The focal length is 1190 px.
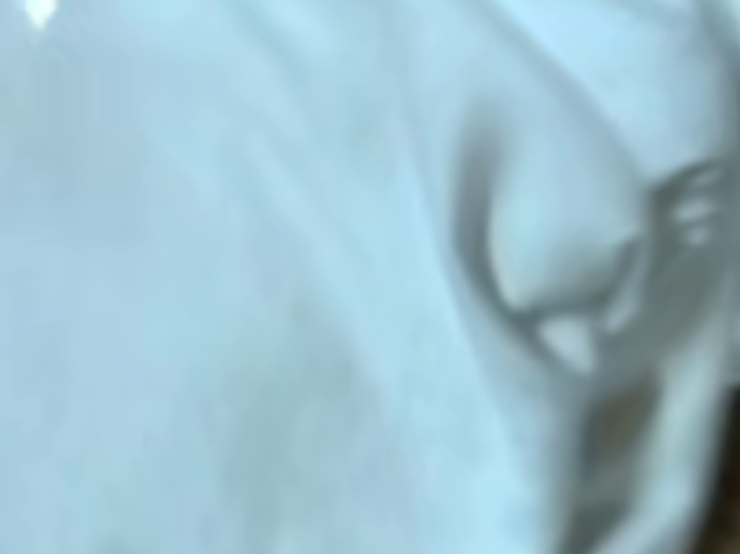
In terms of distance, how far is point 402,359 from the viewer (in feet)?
0.484

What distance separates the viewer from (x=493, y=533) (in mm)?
142

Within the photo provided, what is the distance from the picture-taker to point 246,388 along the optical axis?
6.17 inches

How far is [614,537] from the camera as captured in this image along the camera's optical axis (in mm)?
149

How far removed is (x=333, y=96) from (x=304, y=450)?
0.146 ft

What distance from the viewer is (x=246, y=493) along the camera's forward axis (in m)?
0.155

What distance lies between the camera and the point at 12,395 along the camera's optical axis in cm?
17.1

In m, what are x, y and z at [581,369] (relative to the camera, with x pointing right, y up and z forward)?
(0.025, -0.011, 0.139)

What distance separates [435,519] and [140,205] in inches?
2.26

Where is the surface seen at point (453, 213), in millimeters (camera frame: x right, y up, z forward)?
(11, 8, 145)

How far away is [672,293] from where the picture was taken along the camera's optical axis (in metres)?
0.141

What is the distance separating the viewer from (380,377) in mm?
149

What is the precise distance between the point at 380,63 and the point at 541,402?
4.7 centimetres

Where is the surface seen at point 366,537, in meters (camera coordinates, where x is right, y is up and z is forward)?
(0.000, -0.032, 0.148)

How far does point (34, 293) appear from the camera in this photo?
0.171 m

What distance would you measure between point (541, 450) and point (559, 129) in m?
0.039
